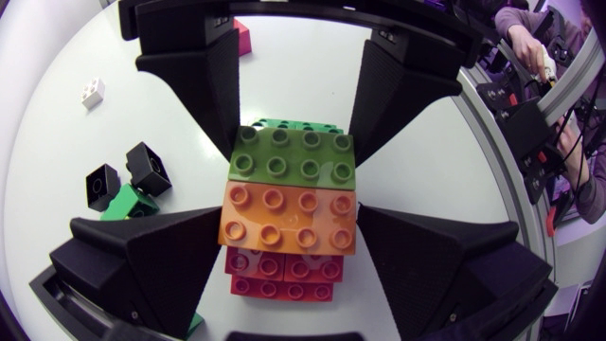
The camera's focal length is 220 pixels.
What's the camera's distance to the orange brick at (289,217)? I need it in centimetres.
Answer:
It's roughly 9.3 centimetres from the lens.
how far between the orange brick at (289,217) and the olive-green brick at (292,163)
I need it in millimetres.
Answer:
Somewhere around 26 millimetres.
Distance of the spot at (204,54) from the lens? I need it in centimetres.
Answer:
6.1 centimetres or so.
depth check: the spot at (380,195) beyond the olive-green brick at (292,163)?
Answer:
Yes.
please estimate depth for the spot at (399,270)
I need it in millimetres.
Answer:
Approximately 65 millimetres.
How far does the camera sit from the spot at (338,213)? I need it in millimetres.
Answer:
Approximately 92 millimetres.
